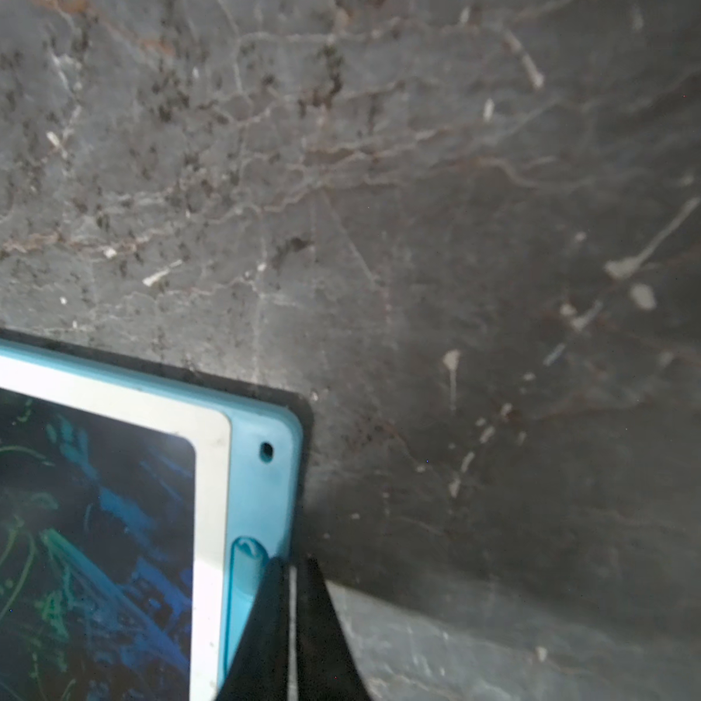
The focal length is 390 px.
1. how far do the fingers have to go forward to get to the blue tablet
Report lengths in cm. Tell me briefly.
The blue tablet is 2.2 centimetres ahead.
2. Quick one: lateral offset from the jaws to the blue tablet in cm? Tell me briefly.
8.5 centimetres to the left, approximately.
